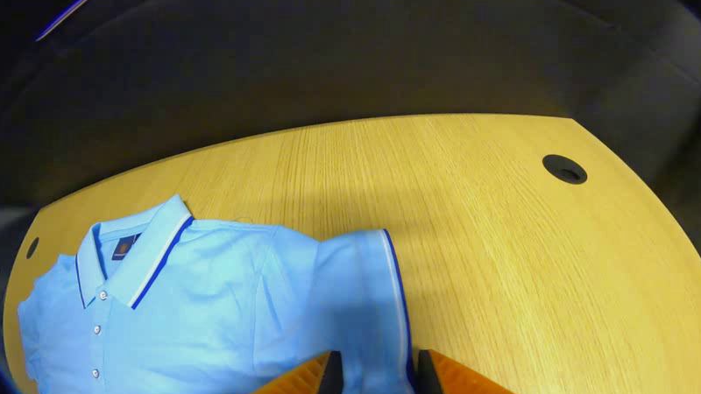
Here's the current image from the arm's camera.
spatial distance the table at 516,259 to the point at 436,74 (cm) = 23.6
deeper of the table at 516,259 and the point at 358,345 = table at 516,259
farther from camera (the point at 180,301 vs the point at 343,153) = point at 343,153
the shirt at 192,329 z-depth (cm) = 15.0
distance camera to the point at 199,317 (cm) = 15.8
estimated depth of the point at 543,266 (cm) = 15.5
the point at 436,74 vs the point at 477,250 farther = point at 436,74
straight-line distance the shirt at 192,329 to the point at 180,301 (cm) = 2.8
